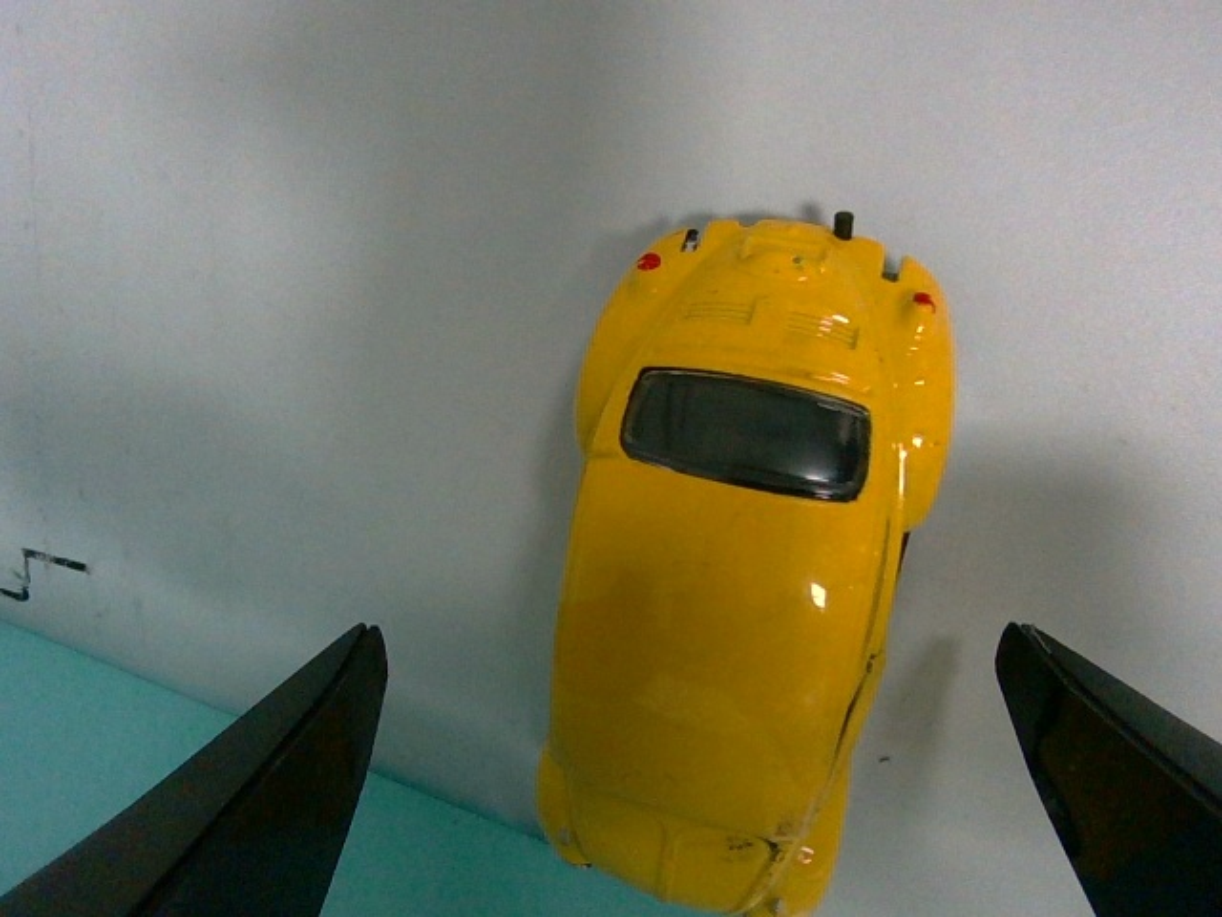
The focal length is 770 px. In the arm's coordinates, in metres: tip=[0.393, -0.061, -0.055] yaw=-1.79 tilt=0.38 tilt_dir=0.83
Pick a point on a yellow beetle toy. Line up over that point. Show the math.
Yellow beetle toy: pixel (755, 572)
Where the gripper would land: (677, 629)
Gap right in the image ≈ 0.011 m
Gap up in the image ≈ 0.018 m
Image right, in the arm's axes = (cos(yaw), sin(yaw)) = (cos(-1.79), sin(-1.79)) = (-0.217, -0.976)
Image up, in the arm's axes = (-sin(yaw), cos(yaw)) = (0.976, -0.217)
Move = gap right · image right + gap up · image up = 0.011 · (-0.217, -0.976) + 0.018 · (0.976, -0.217) = (0.015, -0.015) m
Target = tip + move = (0.393, -0.061) + (0.015, -0.015) = (0.408, -0.076) m
Length of the move = √(0.015² + (-0.015)²) = 0.021 m
Lined up already (within 0.02 m)? 0.021 ≥ 0.02, so no
